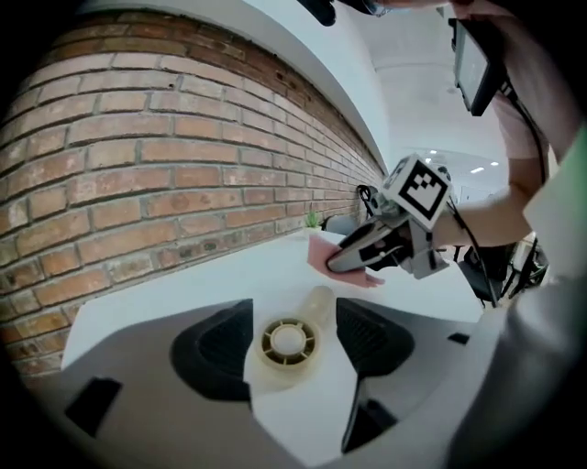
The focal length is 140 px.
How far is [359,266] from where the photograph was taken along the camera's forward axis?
0.177 m

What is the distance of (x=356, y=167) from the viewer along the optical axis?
42.85 inches

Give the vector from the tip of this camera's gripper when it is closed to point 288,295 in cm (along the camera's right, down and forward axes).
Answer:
(-1.8, 5.8, 12.1)

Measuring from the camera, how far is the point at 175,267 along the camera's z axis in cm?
26.4

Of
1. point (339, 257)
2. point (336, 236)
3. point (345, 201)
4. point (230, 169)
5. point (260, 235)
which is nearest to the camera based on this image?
point (339, 257)

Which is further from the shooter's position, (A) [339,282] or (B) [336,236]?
(B) [336,236]

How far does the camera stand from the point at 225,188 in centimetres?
33.0

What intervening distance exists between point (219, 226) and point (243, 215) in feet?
0.255

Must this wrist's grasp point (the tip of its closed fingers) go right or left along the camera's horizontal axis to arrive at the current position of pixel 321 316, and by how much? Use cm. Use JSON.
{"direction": "right", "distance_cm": 3.3}

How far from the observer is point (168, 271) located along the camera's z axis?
0.820 feet

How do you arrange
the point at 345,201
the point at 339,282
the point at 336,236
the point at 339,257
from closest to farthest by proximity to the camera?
1. the point at 339,257
2. the point at 339,282
3. the point at 336,236
4. the point at 345,201

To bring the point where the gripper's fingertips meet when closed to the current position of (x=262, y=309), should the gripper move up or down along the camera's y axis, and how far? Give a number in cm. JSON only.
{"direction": "down", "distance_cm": 6.8}

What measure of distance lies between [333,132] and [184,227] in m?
0.869

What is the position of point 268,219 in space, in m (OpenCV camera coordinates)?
(-0.089, -0.046, 0.464)

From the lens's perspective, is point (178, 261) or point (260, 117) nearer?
point (178, 261)

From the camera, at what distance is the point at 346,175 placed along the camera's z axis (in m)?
0.934

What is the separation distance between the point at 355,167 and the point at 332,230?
742mm

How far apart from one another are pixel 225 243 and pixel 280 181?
0.280m

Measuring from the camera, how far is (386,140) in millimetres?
1603

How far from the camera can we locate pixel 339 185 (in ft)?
2.858

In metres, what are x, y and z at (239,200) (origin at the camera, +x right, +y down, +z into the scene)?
(-0.154, -0.093, 0.370)

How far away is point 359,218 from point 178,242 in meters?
1.554

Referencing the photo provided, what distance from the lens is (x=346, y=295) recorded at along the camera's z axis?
0.227m

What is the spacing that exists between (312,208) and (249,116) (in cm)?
46.1

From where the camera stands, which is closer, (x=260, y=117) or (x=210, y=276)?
(x=210, y=276)

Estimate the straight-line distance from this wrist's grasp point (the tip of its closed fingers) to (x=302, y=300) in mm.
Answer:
126

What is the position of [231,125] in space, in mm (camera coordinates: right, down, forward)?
(-168, -288, 296)
